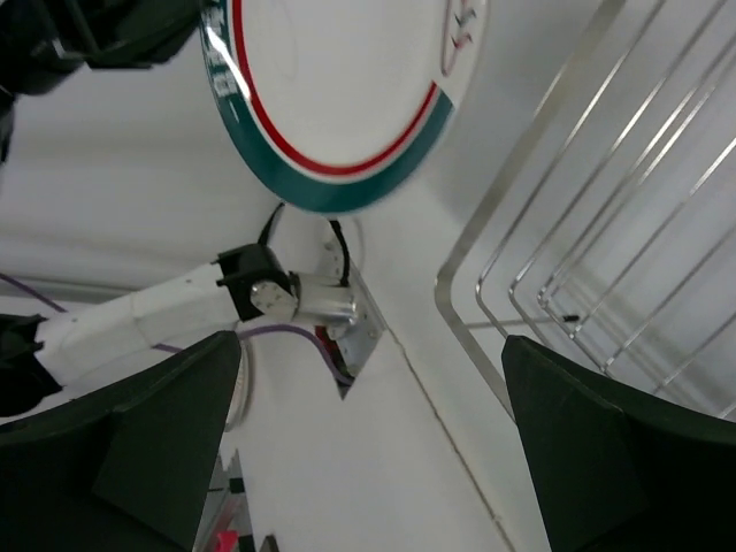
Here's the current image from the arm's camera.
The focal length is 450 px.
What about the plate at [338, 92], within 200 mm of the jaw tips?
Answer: yes
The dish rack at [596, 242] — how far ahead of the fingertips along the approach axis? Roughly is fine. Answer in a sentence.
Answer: The remaining forward travel before the fingers are even with the dish rack is 151 mm.
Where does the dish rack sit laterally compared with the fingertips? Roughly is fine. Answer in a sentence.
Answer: The off-center distance of the dish rack from the gripper centerline is 163 mm right.
